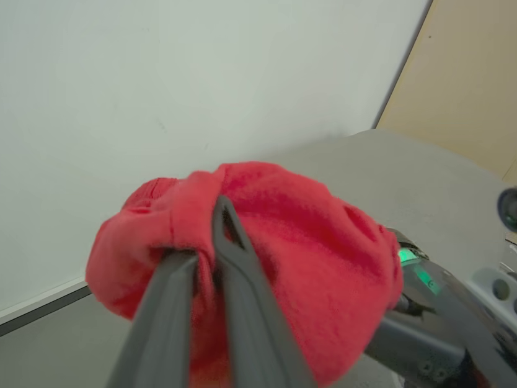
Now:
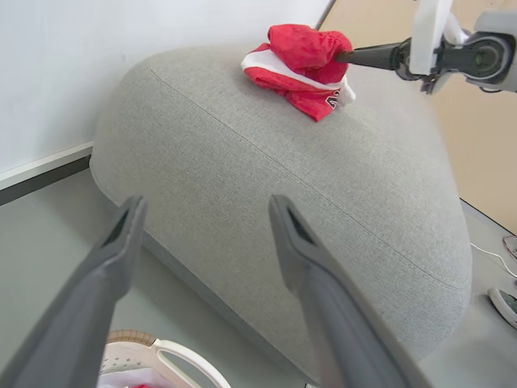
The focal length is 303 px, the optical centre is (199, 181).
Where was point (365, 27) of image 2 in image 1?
[428, 114]
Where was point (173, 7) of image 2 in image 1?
[225, 150]
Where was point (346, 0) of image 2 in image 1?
[403, 93]
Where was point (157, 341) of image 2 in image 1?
out of view
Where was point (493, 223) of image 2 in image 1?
out of view
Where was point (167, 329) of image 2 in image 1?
out of view
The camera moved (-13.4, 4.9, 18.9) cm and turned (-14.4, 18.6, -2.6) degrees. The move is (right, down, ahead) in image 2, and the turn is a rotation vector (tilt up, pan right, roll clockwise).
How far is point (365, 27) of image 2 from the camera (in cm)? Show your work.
Same point in image 1: (428, 114)
Lens distortion: too large to triangulate
Estimated depth ≈ 130.3 cm
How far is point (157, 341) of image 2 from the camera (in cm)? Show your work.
Same point in image 1: out of view, so can't triangulate
Estimated depth ≈ 32.9 cm
